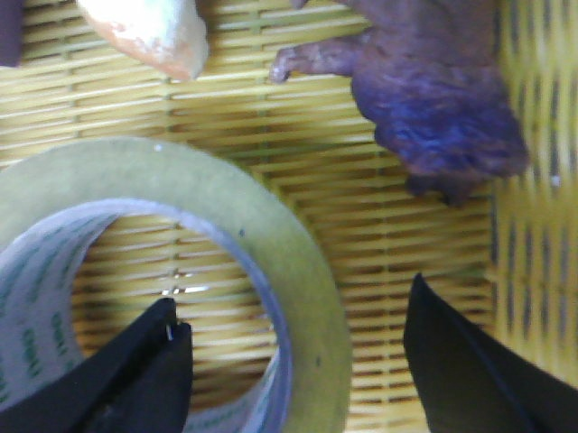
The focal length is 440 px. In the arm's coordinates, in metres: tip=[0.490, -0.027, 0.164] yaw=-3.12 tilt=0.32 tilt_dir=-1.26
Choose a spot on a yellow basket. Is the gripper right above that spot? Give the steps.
Yellow basket: at (498, 256)
Going straight down, the gripper lands at: (297, 327)
Offset right in the picture ≈ 0.064 m
Offset up in the picture ≈ 0.012 m
Picture right, in the arm's axes = (cos(yaw), sin(yaw)) = (cos(-3.12), sin(-3.12)) = (-1.000, -0.022)
Picture up, in the arm's axes = (-sin(yaw), cos(yaw)) = (0.022, -1.000)
Move = offset right × picture right + offset up × picture up = 0.064 × (-1.000, -0.022) + 0.012 × (0.022, -1.000) = (-0.064, -0.013) m
Goal = tip + move = (0.490, -0.027) + (-0.064, -0.013) = (0.426, -0.040) m
Distance to move = √((-0.064)² + (-0.013)²) = 0.065 m
Lined up (within 0.02 m)? 0.065 ≥ 0.02, so no
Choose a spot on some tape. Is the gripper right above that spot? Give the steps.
Tape: at (63, 194)
Going straight down, the gripper lands at: (297, 327)
Offset right in the picture ≈ -0.053 m
Offset up in the picture ≈ 0.036 m
Picture right, in the arm's axes = (cos(yaw), sin(yaw)) = (cos(-3.12), sin(-3.12)) = (-1.000, -0.022)
Picture up, in the arm's axes = (-sin(yaw), cos(yaw)) = (0.022, -1.000)
Move = offset right × picture right + offset up × picture up = -0.053 × (-1.000, -0.022) + 0.036 × (0.022, -1.000) = (0.054, -0.035) m
Goal = tip + move = (0.490, -0.027) + (0.054, -0.035) = (0.544, -0.062) m
Distance to move = √(0.054² + (-0.035)²) = 0.064 m
Lined up (within 0.02 m)? 0.064 ≥ 0.02, so no
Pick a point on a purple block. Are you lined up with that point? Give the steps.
Purple block: at (14, 15)
Going straight down, the gripper lands at: (297, 327)
Offset right in the picture ≈ -0.093 m
Offset up in the picture ≈ 0.095 m
Picture right, in the arm's axes = (cos(yaw), sin(yaw)) = (cos(-3.12), sin(-3.12)) = (-1.000, -0.022)
Picture up, in the arm's axes = (-sin(yaw), cos(yaw)) = (0.022, -1.000)
Move = offset right × picture right + offset up × picture up = -0.093 × (-1.000, -0.022) + 0.095 × (0.022, -1.000) = (0.095, -0.093) m
Goal = tip + move = (0.490, -0.027) + (0.095, -0.093) = (0.585, -0.120) m
Distance to move = √(0.095² + (-0.093)²) = 0.133 m
Lined up (within 0.02 m)? 0.133 ≥ 0.02, so no
